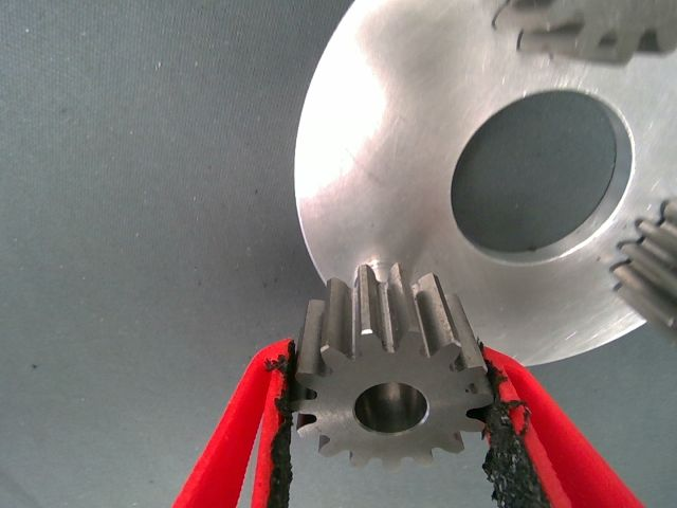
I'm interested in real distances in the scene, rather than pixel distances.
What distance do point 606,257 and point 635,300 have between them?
1.5 centimetres

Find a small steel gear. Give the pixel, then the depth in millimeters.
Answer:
(391, 395), 93 millimeters

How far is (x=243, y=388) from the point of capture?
0.077 meters

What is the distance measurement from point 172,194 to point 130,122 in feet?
0.073

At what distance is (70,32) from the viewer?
102 mm

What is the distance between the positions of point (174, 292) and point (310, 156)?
0.221 ft

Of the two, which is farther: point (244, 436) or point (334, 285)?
point (334, 285)

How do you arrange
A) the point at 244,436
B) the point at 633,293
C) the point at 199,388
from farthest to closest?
the point at 199,388 > the point at 633,293 > the point at 244,436

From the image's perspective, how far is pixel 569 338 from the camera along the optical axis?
0.480 feet

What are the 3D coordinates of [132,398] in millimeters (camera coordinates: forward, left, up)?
(163, 84, -55)

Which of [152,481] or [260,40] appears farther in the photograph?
[152,481]

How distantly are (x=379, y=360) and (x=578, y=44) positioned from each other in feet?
0.229

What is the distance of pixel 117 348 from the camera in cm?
15.0

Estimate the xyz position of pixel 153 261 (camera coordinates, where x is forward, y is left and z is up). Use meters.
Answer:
(0.133, 0.062, -0.001)

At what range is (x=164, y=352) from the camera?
152 millimetres

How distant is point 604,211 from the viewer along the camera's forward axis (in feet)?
0.412

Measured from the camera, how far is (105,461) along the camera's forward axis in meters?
0.182

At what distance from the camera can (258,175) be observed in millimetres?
120
